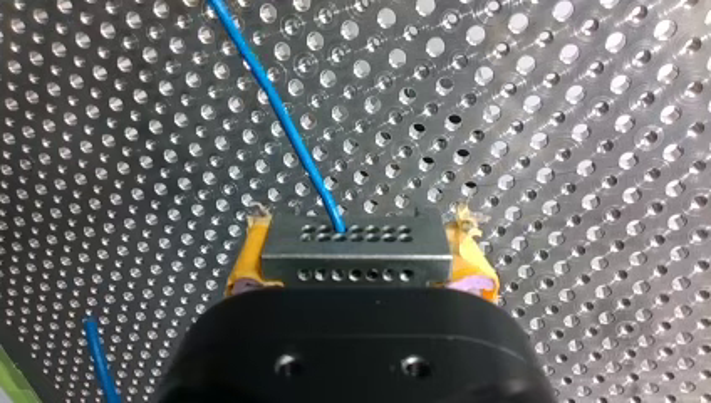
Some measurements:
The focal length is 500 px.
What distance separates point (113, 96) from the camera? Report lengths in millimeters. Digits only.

305

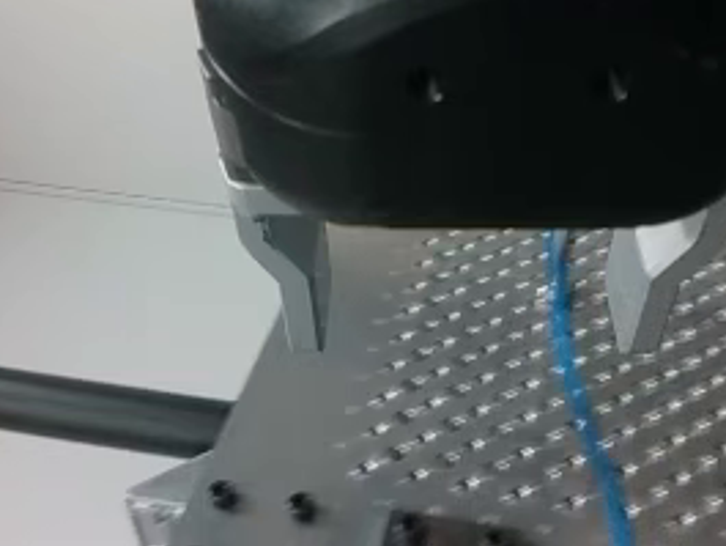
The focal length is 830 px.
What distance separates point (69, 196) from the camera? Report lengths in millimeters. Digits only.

1738

